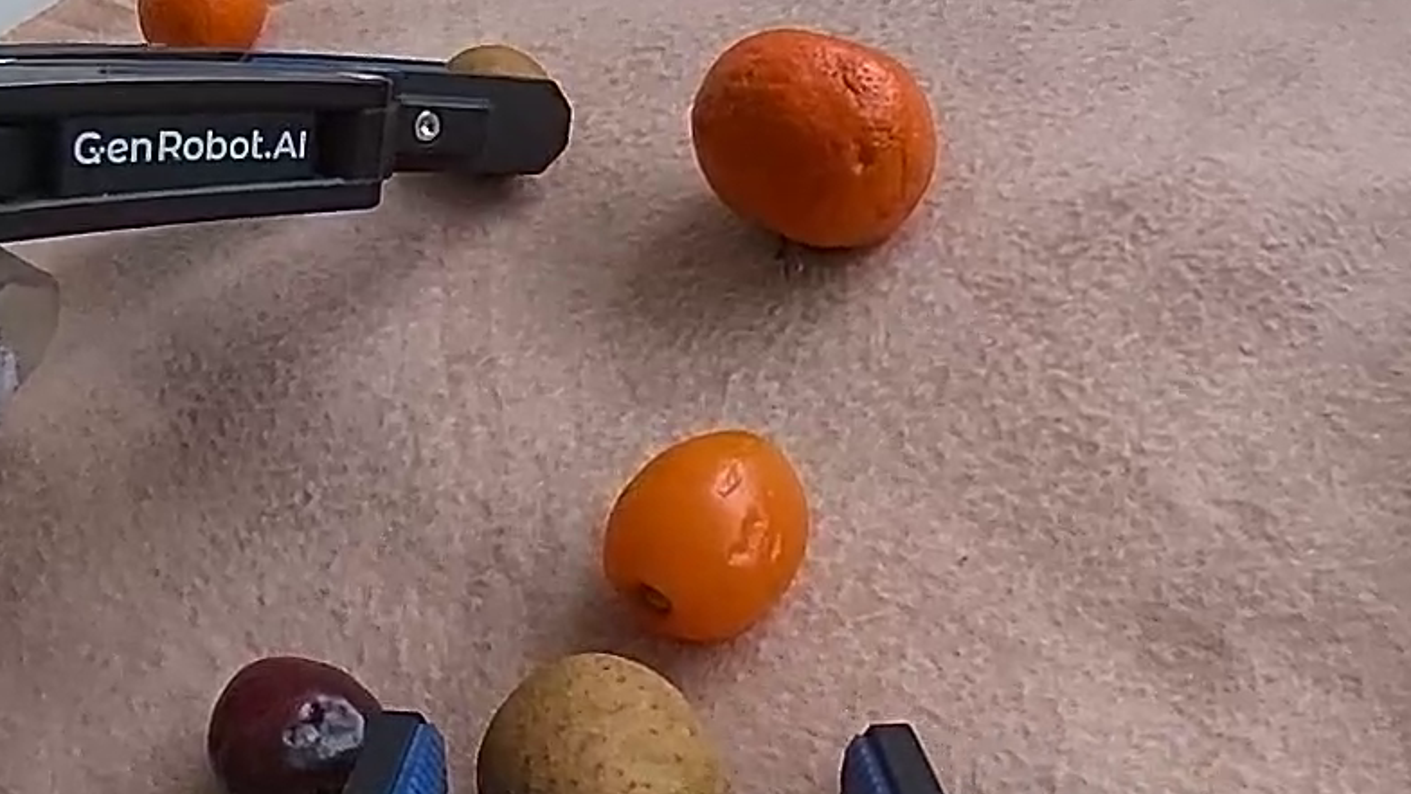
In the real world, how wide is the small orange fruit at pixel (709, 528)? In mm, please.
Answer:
27 mm
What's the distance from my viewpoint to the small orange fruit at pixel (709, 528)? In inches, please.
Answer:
5.2 in
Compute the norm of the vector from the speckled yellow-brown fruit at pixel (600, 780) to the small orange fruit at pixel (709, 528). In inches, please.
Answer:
1.4 in
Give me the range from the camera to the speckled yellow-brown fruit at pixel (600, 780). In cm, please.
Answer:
11.1 cm
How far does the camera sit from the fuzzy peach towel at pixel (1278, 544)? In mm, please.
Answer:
134 mm
